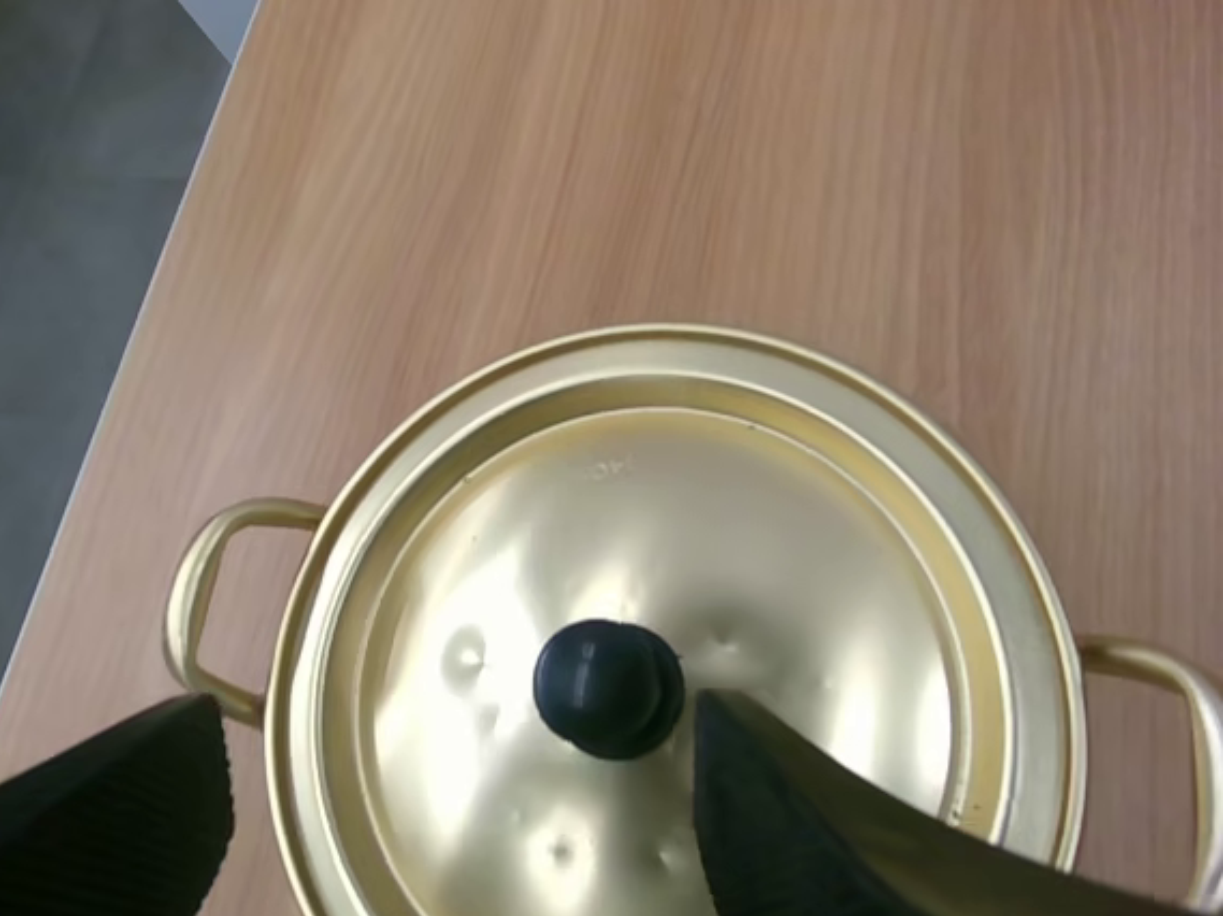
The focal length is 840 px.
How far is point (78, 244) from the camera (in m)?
1.456
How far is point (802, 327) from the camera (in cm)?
26.8
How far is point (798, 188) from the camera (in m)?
0.282
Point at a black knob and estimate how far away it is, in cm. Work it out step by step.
Location: (607, 691)
Opposite edges: (609, 620), (609, 760)
Size in the image = 760 − 620 = 140 px
Physical size ≈ 2.7 cm
Distance from the camera = focal length × physical size / size in the image = 840 × 2.7 / 140 = 16.2 cm
